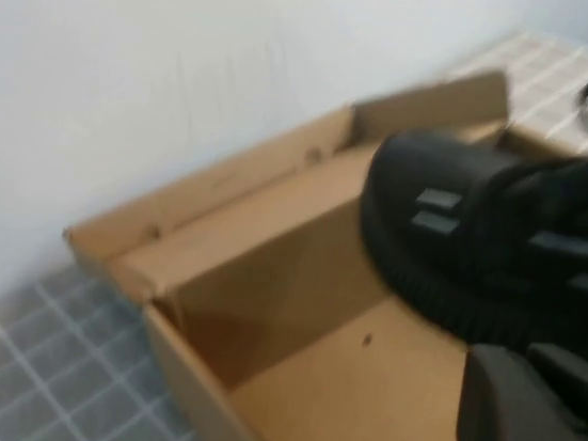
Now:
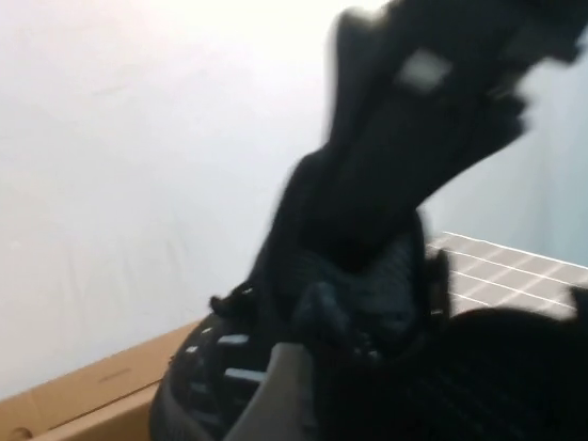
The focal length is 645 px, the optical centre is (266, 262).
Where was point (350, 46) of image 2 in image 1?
moved
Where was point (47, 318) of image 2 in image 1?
[163, 123]
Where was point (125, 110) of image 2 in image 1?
out of view
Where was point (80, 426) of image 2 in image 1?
[263, 238]
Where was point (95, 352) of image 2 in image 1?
[203, 155]
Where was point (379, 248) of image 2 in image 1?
moved
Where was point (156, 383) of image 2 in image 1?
[266, 186]
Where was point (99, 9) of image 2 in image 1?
out of view
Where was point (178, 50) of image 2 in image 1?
out of view
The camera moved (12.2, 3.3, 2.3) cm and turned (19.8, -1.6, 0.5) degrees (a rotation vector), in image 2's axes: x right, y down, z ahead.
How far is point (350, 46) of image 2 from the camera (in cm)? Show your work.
Same point in image 1: it moved, so can't triangulate
Estimated depth ≈ 14.9 cm
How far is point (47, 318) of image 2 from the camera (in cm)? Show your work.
Same point in image 1: (163, 123)
Lens distortion: small
Without the rotation = (163, 123) rotated by (-19.8, 1.6, -0.5) degrees = (183, 349)
Shift in x = 183 - 47 = 136 px
Pixels from centre = 183 - 266 = -83 px
Depth = (focal length × move right - pixels from centre × move ahead) / shift = (645 × 12.2 - (-83) × 2.3) / 136 = (7869 - (-190.9)) / 136 = 8059.9 / 136 = 59.3 cm
